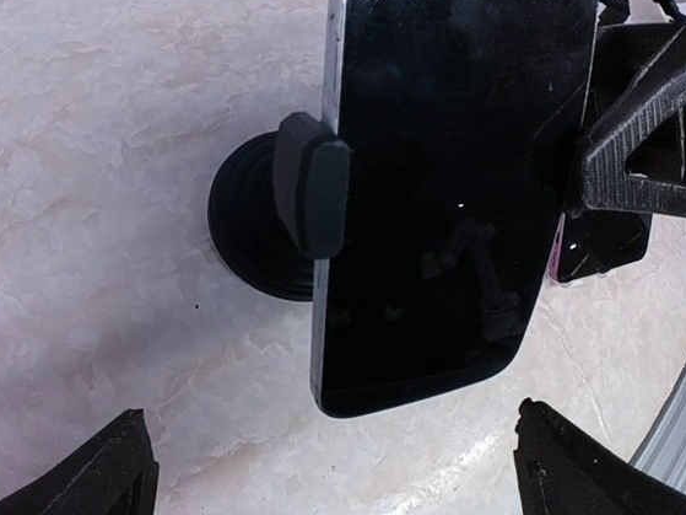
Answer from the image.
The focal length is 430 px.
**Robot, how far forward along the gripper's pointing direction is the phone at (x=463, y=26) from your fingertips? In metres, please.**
0.028 metres along the approach axis.

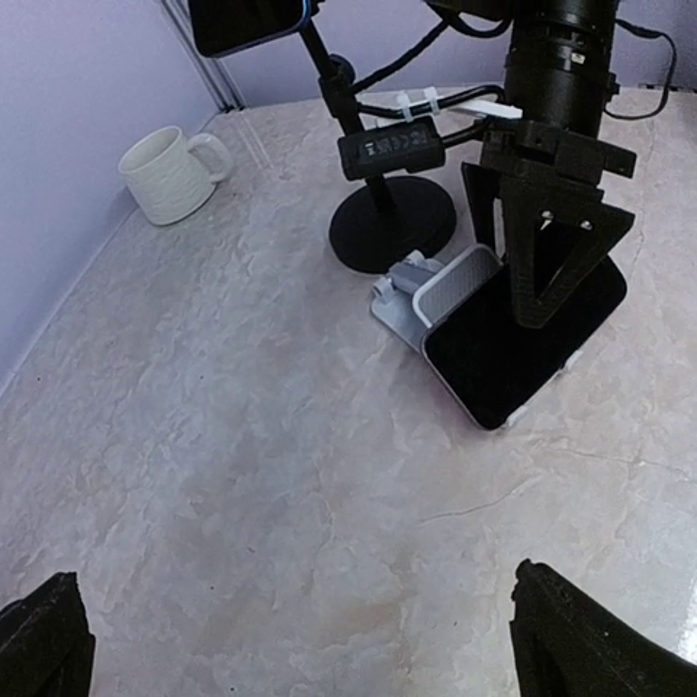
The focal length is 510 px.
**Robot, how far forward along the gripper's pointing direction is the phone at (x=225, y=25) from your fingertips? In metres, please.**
0.232 metres along the approach axis.

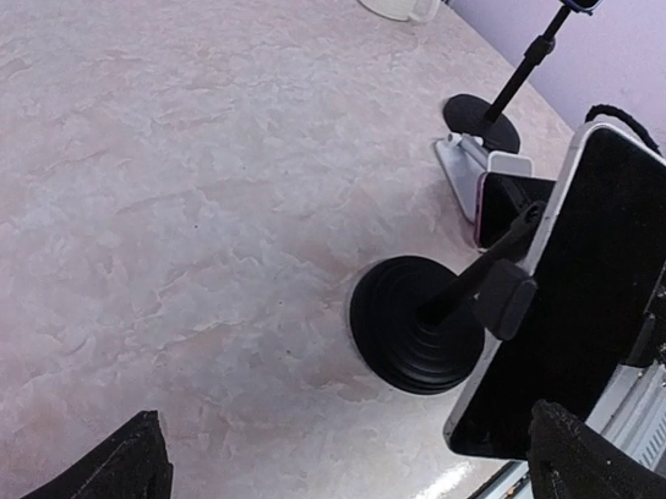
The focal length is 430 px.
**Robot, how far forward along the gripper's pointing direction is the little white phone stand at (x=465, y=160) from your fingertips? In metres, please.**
0.377 metres along the approach axis.

